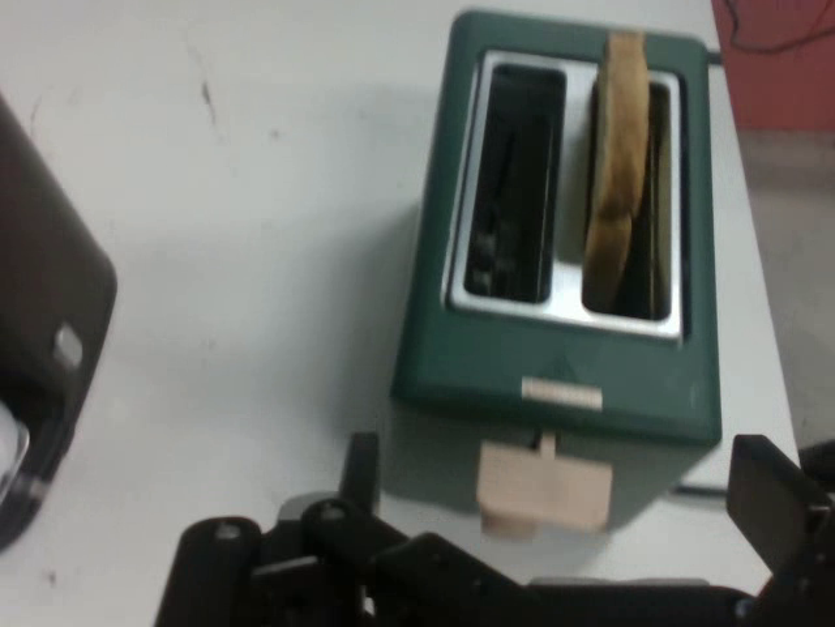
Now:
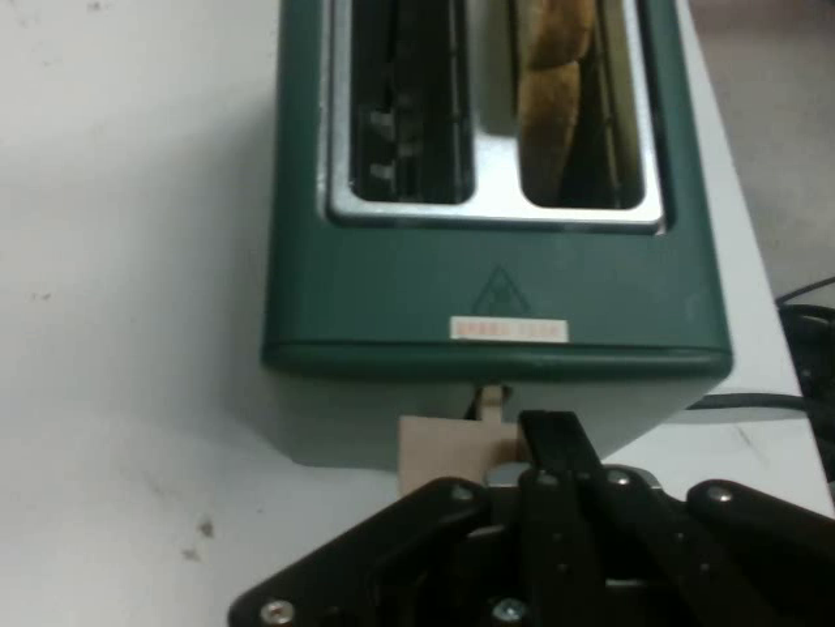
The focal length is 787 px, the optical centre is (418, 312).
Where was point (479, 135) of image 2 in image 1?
[556, 260]
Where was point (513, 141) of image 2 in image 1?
[580, 267]
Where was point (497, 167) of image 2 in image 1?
[566, 284]
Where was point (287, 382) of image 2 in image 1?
[405, 411]
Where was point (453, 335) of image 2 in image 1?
[522, 393]
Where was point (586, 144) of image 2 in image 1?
[635, 276]
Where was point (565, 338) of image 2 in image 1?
[600, 406]
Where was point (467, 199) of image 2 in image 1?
[543, 301]
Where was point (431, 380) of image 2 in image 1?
[504, 423]
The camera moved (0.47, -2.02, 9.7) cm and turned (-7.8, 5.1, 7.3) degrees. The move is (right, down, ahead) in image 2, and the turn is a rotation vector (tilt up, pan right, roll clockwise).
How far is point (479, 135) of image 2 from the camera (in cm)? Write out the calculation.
Same point in image 1: (556, 260)
Lens distortion: small
Without the rotation = (556, 260) rotated by (7.8, -5.1, -7.3) degrees = (472, 139)
Disparity in x = 472 - 479 = -7 px, too small to triangulate
Depth ≈ 22.7 cm
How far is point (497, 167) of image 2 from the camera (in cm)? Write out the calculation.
Same point in image 1: (566, 284)
Lens distortion: small
Without the rotation = (566, 284) rotated by (7.8, -5.1, -7.3) degrees = (485, 162)
Disparity in x = 485 - 497 = -12 px
Pixels from centre = 485 - 418 = 67 px
Depth = (focal length × move right - pixels from centre × move ahead) / disparity = (787 × 0.47 - 67 × 9.7) / (-12) = (369.89 - 649.9) / (-12) = -280.01 / (-12) = 23.3 cm
